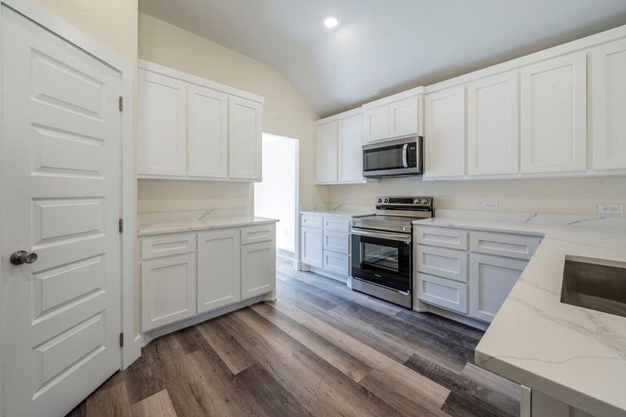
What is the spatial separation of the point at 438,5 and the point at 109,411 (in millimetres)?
3907

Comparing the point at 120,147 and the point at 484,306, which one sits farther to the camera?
the point at 484,306

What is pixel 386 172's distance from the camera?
10.3 feet

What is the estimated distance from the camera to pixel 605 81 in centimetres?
189

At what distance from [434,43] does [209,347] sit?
3.58 meters

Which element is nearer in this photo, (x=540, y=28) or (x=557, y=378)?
(x=557, y=378)

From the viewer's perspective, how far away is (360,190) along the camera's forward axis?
398cm

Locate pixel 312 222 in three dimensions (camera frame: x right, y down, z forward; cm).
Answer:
(-1, 20, 384)

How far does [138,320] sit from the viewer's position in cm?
208

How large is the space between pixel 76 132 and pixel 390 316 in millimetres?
2873

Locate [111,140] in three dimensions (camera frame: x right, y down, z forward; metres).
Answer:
(-1.35, -0.46, 1.73)

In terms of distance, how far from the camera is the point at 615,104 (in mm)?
1876

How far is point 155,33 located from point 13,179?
7.17 feet

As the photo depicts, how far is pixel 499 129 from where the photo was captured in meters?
2.40

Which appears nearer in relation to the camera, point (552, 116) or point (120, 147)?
point (120, 147)

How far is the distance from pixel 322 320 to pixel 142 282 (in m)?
1.61

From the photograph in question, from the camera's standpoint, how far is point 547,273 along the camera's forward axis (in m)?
0.97

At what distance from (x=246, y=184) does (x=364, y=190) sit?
1.74 meters

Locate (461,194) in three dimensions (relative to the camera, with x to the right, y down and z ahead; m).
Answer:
(1.71, -0.17, 2.93)

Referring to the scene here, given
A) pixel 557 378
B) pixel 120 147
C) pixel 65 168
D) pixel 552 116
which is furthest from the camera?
pixel 552 116

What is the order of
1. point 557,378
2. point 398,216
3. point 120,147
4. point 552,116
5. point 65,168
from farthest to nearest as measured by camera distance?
1. point 398,216
2. point 552,116
3. point 120,147
4. point 65,168
5. point 557,378

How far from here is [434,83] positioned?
3.03m

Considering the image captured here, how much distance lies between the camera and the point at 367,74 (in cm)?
327
